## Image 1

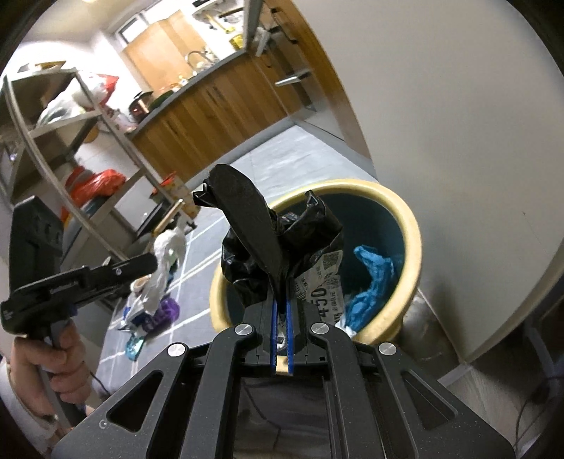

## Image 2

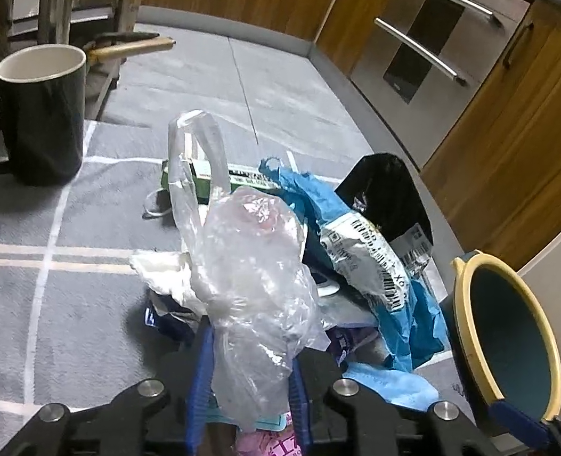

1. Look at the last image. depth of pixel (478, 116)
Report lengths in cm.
68.3
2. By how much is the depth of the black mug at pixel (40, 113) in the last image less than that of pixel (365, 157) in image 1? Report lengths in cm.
43.2
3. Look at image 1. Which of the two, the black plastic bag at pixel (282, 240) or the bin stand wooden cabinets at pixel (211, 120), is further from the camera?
bin stand wooden cabinets
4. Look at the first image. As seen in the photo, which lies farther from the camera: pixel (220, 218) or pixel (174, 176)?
pixel (174, 176)
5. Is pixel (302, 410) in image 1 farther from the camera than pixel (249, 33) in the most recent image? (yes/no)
no
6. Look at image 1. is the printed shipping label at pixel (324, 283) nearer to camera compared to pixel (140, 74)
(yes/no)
yes
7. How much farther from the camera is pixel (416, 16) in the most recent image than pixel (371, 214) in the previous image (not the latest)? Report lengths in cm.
58.6
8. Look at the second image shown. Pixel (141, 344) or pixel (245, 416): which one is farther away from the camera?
pixel (141, 344)
